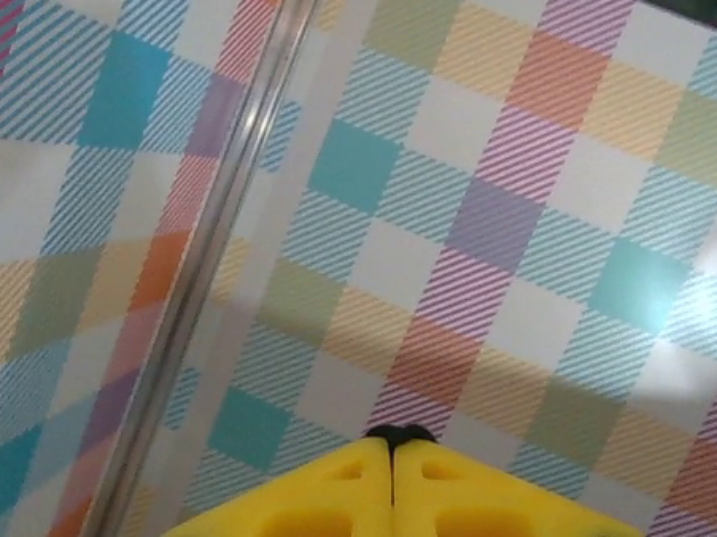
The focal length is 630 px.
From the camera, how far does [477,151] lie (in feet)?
2.272

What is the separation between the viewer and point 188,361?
78.7cm

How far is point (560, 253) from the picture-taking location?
69.3cm

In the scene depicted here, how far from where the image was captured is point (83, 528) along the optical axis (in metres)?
0.799

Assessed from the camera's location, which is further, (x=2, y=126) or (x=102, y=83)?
(x=102, y=83)

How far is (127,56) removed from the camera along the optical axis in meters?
0.460

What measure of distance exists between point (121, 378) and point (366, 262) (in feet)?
0.990

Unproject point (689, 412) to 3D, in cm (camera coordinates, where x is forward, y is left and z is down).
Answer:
(69.3, -37.3, 16.3)

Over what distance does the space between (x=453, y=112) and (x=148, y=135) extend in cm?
33.0

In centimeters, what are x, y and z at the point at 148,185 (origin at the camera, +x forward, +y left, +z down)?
(57.7, 19.2, -7.7)

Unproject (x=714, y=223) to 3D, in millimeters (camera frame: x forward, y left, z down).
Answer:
(660, -389, -49)

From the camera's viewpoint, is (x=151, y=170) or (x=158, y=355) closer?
(x=151, y=170)

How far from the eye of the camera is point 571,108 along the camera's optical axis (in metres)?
0.669

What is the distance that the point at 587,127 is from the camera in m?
0.669

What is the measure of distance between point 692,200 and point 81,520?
0.805 metres

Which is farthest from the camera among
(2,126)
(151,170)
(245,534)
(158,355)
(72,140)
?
(158,355)

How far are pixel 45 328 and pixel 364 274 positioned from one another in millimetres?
343

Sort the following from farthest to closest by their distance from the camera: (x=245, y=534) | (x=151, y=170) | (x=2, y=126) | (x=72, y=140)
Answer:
(x=151, y=170)
(x=72, y=140)
(x=2, y=126)
(x=245, y=534)

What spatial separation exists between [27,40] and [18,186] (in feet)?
0.316

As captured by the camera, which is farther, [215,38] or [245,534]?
[215,38]

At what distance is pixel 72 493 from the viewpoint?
2.351 ft

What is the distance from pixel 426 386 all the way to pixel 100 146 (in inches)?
17.56

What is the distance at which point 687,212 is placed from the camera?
66.3 cm
